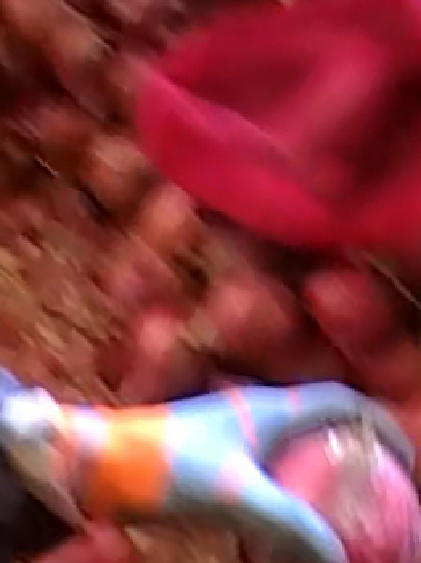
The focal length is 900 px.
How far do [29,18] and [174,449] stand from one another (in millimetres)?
671

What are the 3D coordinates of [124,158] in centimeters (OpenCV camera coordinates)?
(-8.0, -11.3, 85.4)

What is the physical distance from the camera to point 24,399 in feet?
1.326

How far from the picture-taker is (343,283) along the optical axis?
732 millimetres

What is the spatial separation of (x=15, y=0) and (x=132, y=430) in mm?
670

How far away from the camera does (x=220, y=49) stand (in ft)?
2.724

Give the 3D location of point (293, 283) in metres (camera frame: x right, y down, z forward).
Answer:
(0.068, 0.003, 0.745)

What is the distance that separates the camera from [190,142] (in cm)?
76.1

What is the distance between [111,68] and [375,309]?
0.334m

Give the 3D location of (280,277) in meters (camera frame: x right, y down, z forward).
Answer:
(0.058, -0.003, 0.751)

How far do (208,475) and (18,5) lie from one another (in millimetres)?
704

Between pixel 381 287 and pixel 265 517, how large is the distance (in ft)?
1.270

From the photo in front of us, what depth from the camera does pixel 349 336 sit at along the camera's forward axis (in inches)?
29.14

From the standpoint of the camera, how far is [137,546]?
668mm

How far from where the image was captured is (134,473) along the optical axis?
15.24 inches

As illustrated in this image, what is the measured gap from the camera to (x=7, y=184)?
911mm

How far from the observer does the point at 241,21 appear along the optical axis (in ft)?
2.601

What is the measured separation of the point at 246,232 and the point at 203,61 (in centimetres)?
19.6
